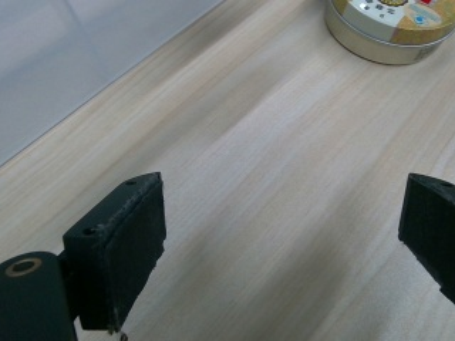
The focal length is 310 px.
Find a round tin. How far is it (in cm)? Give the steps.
Location: (393, 31)
Opposite edges: (330, 31), (452, 31)
Span in the image = 452 − 330 = 122 px
True span ≈ 6.0 cm
Distance from the camera = focal length × true span ÷ span in the image = 310 × 6.0 ÷ 122 = 15.2 cm
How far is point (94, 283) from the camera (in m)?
0.063
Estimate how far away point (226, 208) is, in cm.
13.2
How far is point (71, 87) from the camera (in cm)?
15.1
